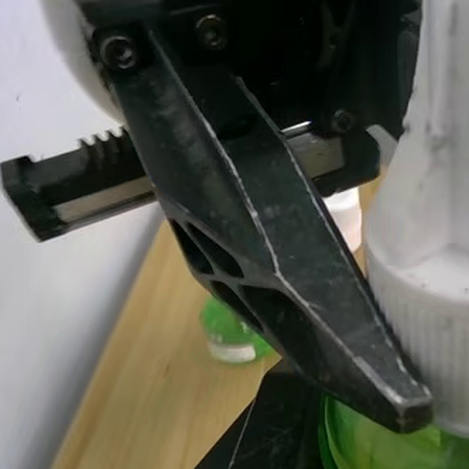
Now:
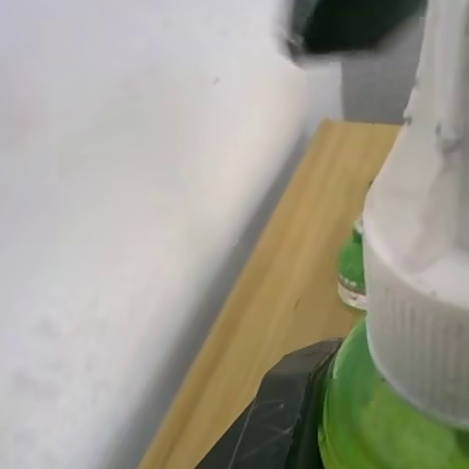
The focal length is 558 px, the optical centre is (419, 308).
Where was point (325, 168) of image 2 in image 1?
hidden
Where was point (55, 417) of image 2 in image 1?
out of view
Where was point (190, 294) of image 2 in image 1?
[50, 380]
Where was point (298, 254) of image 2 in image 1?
[166, 319]
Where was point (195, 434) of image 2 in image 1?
out of view
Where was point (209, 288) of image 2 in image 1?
[74, 370]
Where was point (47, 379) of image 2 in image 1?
out of view
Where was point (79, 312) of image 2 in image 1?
out of view
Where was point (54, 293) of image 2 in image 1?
out of view
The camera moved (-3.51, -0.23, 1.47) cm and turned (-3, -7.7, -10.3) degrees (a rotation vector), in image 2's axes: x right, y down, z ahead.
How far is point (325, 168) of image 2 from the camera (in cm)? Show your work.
Match in image 1: hidden, so can't triangulate
Estimated depth ≈ 49.0 cm
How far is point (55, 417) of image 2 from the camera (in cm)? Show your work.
Match in image 1: out of view, so can't triangulate
Estimated depth ≈ 24.0 cm
